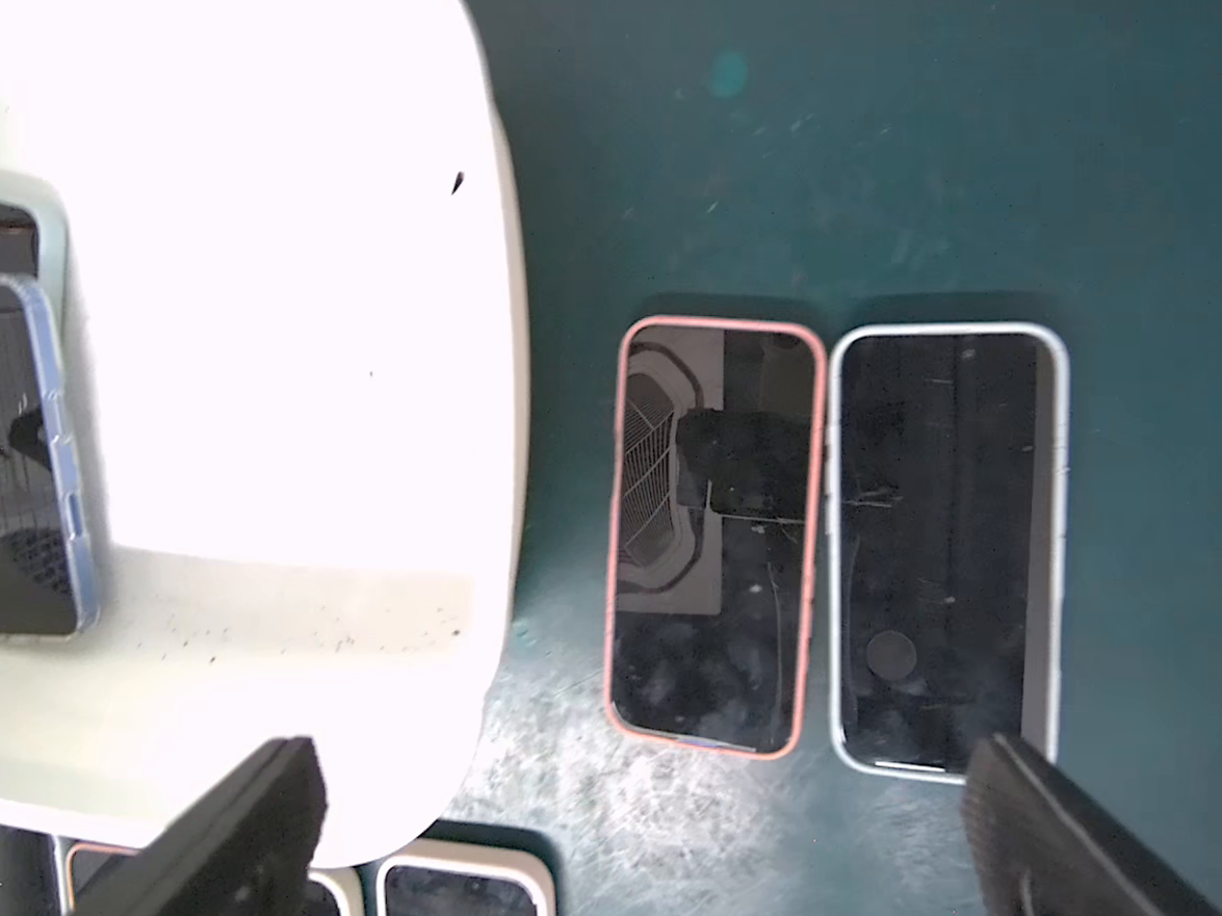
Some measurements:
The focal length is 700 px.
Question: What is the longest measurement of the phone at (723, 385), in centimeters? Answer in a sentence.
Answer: The longest visible dimension of the phone at (723, 385) is 15.4 centimetres.

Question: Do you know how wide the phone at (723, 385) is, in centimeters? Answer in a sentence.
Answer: The width of the phone at (723, 385) is 7.6 centimetres.

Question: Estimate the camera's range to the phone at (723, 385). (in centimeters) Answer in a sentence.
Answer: The phone at (723, 385) appears at a camera distance of 25.8 centimetres.

